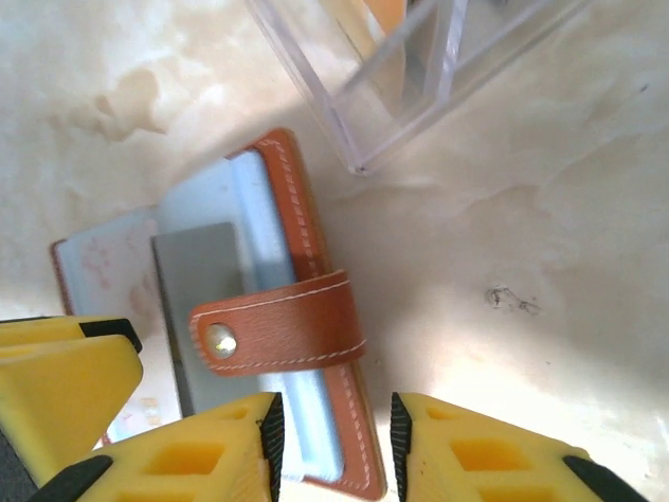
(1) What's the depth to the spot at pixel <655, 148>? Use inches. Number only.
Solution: 3.8
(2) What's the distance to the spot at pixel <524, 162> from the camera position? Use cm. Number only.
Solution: 10.9
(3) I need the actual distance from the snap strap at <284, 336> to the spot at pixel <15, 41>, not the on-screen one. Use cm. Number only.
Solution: 21.2
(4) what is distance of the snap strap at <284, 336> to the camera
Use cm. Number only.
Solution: 10.4
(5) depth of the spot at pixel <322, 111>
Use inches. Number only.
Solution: 5.2
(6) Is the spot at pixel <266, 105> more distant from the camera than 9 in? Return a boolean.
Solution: false
